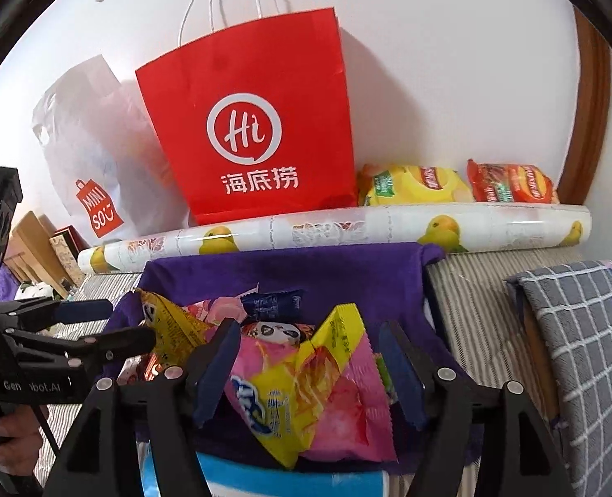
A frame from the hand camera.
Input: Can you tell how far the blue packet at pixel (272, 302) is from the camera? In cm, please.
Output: Approx. 19.9 cm.
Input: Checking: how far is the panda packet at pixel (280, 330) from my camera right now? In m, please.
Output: Approx. 0.184 m.
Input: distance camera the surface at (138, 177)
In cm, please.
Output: Approx. 28.0 cm.
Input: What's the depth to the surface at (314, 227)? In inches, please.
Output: Approx. 10.1 in.
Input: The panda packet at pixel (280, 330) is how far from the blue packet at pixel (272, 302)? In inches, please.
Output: Approx. 1.0 in.
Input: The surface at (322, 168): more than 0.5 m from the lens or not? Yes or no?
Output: No.
